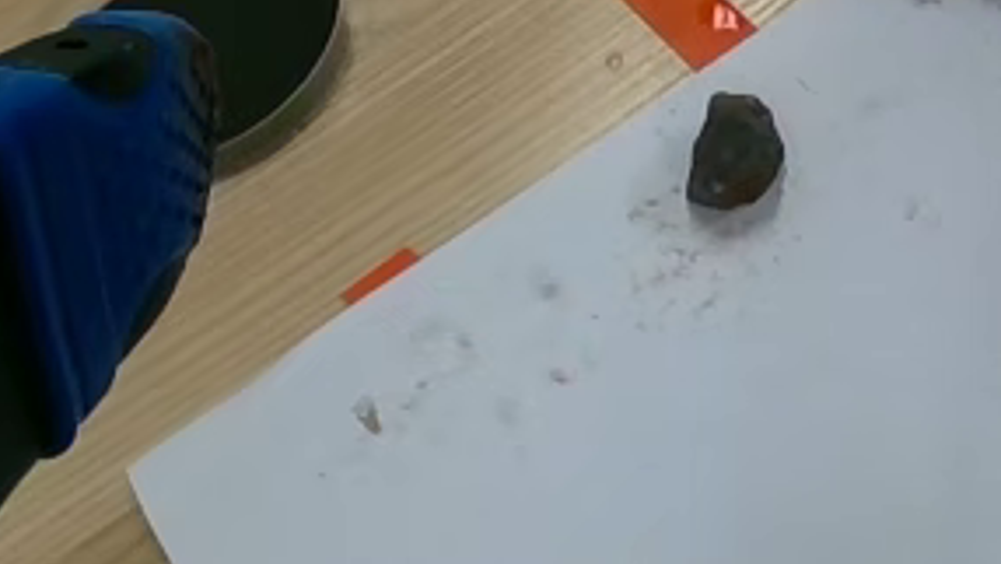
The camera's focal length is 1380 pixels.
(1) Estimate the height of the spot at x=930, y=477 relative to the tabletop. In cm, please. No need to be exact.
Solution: 0
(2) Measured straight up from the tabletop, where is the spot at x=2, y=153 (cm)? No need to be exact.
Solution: 21
